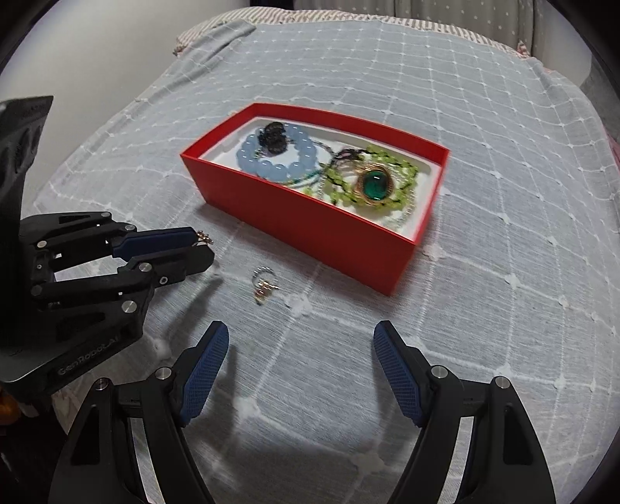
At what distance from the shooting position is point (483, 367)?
4.03 inches

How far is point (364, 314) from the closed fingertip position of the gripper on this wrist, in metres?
0.035

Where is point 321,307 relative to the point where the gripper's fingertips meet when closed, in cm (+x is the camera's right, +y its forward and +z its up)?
(1.0, 1.2, 0.9)

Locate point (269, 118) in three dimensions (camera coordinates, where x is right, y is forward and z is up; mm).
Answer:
(-32, 192, 134)

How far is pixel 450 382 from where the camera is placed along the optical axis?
6.4 cm

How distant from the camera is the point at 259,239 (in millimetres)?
173

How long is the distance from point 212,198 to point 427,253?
173mm

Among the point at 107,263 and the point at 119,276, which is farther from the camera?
the point at 107,263

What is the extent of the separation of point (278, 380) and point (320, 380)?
2.4 centimetres

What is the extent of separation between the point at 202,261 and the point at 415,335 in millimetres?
133

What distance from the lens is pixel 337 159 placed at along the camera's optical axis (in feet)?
0.473

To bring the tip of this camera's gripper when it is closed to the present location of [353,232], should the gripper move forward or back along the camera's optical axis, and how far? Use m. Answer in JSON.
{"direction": "back", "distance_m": 0.018}

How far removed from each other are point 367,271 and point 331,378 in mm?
63

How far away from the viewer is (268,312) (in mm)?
142

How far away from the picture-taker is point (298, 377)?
11.9cm

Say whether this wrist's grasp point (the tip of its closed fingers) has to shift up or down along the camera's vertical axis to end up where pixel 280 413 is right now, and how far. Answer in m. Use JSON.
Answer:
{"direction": "down", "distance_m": 0.045}

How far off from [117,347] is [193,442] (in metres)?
0.076

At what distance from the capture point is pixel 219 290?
0.504 ft

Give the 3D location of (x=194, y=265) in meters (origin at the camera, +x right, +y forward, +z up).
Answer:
(-0.064, 0.130, -0.002)

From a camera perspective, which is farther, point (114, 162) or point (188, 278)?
point (114, 162)

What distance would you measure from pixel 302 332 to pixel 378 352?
46 mm

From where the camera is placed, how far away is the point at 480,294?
12.6 cm

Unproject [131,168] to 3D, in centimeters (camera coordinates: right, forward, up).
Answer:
(-25.8, 26.9, 14.1)

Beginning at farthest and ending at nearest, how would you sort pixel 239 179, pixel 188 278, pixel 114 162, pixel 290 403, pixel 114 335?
pixel 114 162 → pixel 188 278 → pixel 239 179 → pixel 290 403 → pixel 114 335

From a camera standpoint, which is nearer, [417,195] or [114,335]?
[114,335]

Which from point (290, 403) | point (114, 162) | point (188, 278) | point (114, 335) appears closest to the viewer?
point (114, 335)

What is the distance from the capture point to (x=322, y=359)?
0.123 meters
